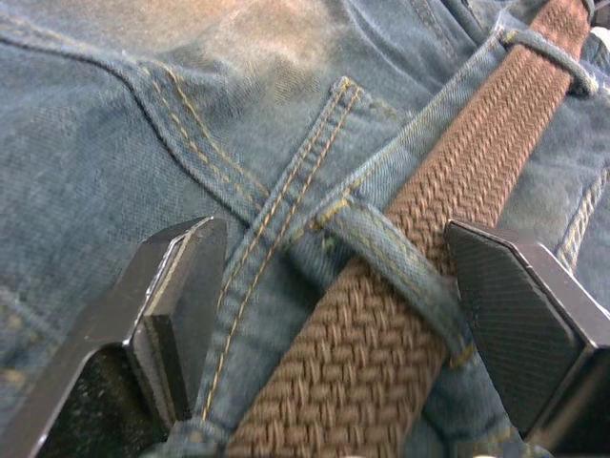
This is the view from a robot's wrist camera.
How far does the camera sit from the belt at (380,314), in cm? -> 8.8 centimeters
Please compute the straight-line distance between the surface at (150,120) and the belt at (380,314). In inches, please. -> 3.1 inches
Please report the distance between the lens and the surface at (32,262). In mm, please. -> 77 millimeters
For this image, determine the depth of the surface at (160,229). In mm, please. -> 102 millimeters
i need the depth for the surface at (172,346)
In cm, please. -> 6.0 centimeters
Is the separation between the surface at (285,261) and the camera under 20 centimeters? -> Yes
